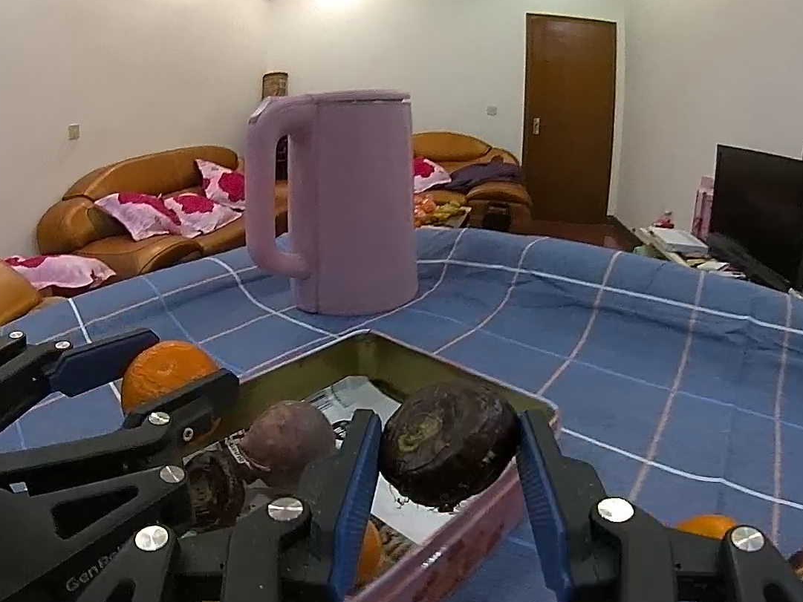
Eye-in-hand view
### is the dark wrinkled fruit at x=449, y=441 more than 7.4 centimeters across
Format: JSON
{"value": false}

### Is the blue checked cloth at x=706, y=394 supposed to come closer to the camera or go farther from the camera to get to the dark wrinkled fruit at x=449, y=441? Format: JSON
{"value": "closer"}

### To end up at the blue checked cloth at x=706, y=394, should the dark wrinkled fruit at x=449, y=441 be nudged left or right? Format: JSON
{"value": "right"}

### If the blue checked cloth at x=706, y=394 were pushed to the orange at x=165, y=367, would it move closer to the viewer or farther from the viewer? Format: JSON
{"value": "closer"}

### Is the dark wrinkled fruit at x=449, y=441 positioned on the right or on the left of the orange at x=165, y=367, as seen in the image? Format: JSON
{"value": "right"}

